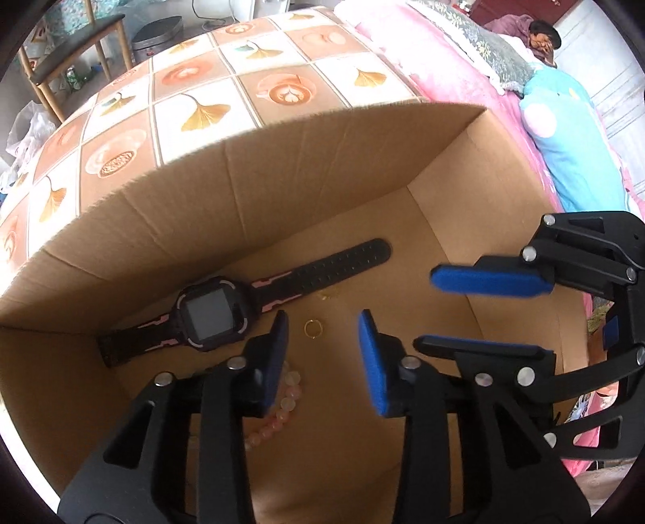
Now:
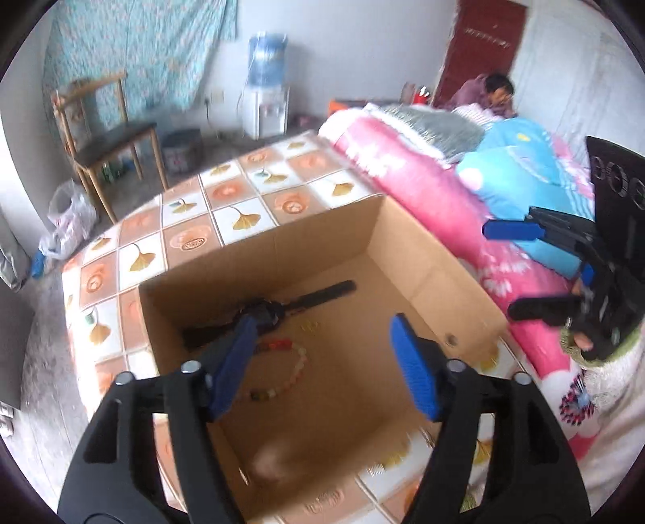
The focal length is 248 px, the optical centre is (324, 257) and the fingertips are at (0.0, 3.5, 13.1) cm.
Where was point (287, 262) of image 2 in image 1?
[273, 200]
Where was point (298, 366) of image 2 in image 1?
[286, 405]
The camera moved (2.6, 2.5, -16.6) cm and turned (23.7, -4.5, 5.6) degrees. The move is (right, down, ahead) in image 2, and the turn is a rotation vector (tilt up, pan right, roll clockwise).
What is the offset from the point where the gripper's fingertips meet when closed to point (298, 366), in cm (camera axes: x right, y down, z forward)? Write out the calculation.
Match in image 1: (286, 405)
Lens distortion: large, but it has little effect on this depth
With the camera's turn undone = (286, 405) rotated by (-23.7, 4.5, -5.6) degrees = (321, 606)
Disparity in y = 606 - 366 = 240 px
Pixels from centre = 606 - 257 = 349 px
Depth = (focal length * move down - pixels from centre * move ahead) / disparity = (248 * 2.5 - 349 * (-16.6)) / 240 = (620 - (-5793.4)) / 240 = 6413.4 / 240 = 26.7 cm
Right of the camera ≈ -3.1 cm
Down from the camera ≈ 12.7 cm
From the fingertips = (right, down, depth) - fingertips = (-3.1, 12.7, 26.7) - (0.0, 3.5, 13.1) = (-3.1, 9.2, 13.6) cm
If I closed now, would that point be between the fingertips? no
